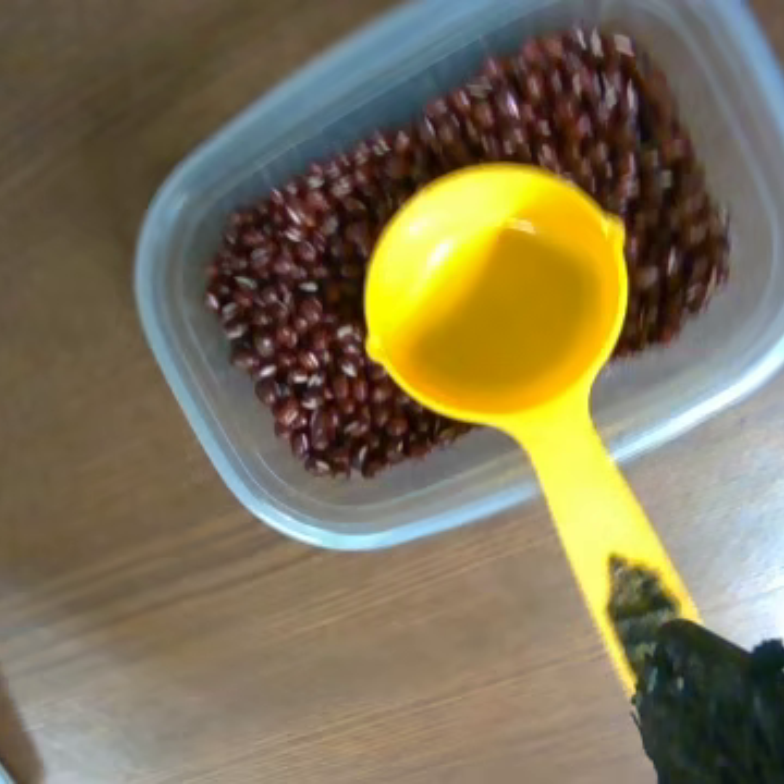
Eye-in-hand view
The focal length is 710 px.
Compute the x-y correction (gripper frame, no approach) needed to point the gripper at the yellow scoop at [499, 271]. right 49 millimeters, then up 21 millimeters
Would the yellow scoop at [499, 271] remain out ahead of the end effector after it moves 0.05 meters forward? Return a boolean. true
